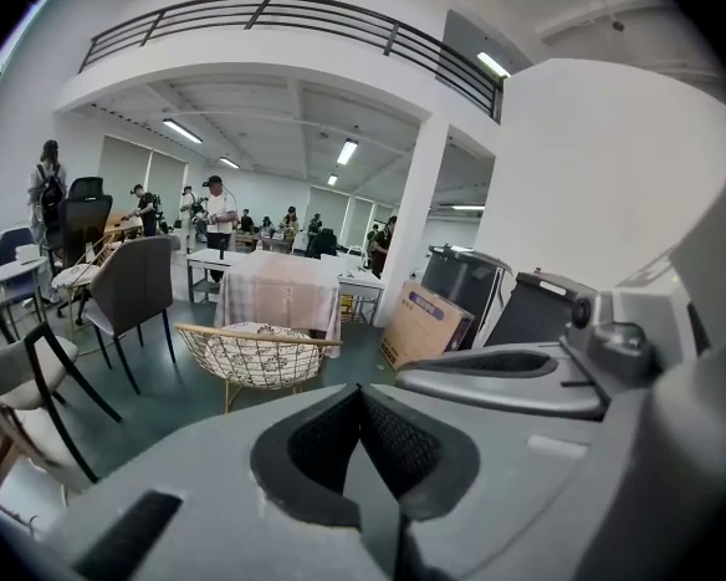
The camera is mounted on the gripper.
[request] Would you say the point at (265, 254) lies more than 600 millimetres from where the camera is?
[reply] Yes.
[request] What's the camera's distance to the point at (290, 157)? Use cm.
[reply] 382.7 centimetres.
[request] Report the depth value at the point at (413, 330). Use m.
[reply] 1.369 metres.
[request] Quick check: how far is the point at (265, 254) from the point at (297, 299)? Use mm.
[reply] 584 millimetres.
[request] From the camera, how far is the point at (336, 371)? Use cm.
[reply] 128.4 centimetres.
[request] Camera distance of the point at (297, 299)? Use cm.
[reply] 97.0 centimetres.
